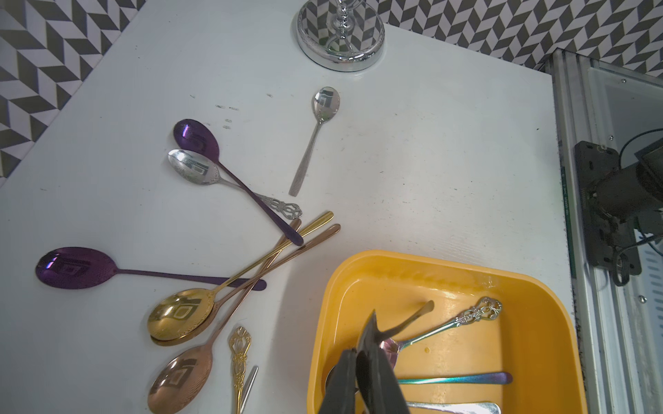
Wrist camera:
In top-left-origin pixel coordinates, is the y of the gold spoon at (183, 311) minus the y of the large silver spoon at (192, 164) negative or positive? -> positive
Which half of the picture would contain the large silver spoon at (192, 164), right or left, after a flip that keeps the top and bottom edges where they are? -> right
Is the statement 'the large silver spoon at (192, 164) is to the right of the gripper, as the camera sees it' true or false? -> false
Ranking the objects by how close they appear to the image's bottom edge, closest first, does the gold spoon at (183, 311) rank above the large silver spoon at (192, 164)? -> yes
